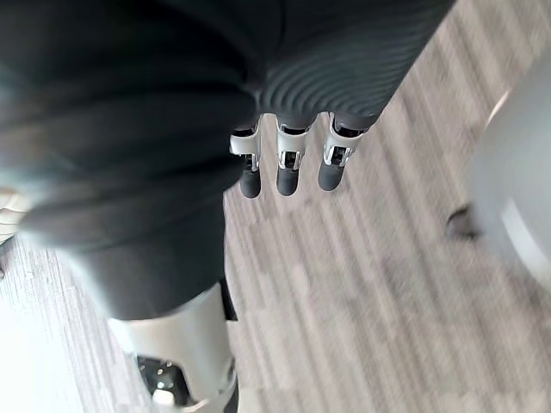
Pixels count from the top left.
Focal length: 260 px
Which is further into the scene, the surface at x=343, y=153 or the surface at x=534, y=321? surface at x=534, y=321
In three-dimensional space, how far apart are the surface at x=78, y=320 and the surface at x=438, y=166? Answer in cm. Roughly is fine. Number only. 181
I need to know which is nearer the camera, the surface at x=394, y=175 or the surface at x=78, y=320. surface at x=394, y=175
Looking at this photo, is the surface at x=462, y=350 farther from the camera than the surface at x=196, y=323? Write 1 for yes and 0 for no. 1
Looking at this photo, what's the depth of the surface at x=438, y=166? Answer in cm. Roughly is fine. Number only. 56
